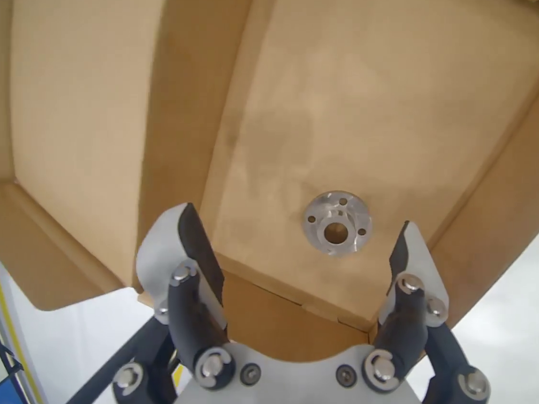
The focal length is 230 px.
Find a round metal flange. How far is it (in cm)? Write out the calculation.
Position in the image: (335, 229)
Opposite edges: (302, 223), (371, 223)
Size in pixels = 371 - 302 = 69 px
Physical size ≈ 5.5 cm
Depth = focal length * physical size / size in pixels = 230 * 5.5 / 69 = 18.3 cm
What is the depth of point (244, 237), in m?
0.22
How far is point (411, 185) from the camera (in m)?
0.18
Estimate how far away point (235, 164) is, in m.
0.20
